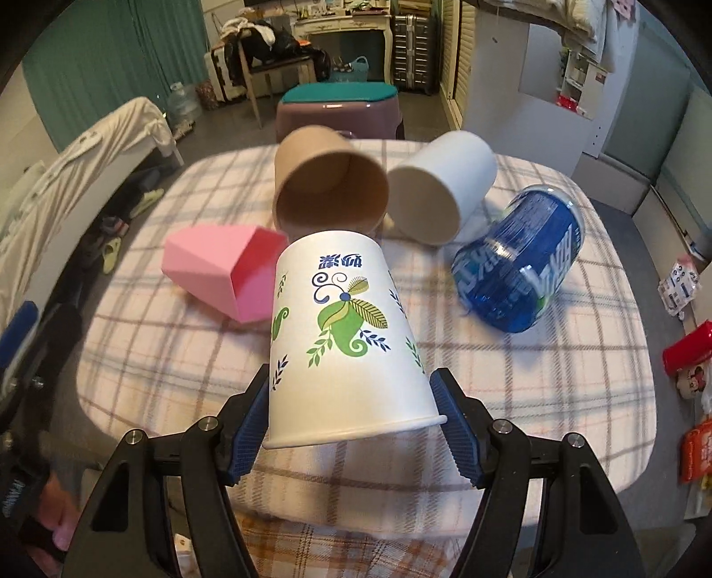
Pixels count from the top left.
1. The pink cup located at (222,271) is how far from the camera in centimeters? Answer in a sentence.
The depth at the pink cup located at (222,271) is 14.4 centimeters.
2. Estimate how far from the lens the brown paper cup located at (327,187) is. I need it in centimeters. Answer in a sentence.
By my estimate, the brown paper cup located at (327,187) is 25.0 centimeters from the camera.
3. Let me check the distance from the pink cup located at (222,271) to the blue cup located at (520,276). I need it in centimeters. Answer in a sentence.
The 3D distance between the pink cup located at (222,271) and the blue cup located at (520,276) comes to 16.5 centimeters.
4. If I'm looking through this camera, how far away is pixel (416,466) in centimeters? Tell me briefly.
Pixel (416,466) is at a depth of 13.6 centimeters.
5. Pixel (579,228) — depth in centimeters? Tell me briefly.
Pixel (579,228) is at a depth of 14.7 centimeters.
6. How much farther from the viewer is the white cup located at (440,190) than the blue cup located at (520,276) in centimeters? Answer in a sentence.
The white cup located at (440,190) sits deeper in the scene than the blue cup located at (520,276), by 4.2 centimeters.
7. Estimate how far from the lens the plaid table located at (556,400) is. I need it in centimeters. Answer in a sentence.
From the lens, the plaid table located at (556,400) is about 14.5 centimeters away.
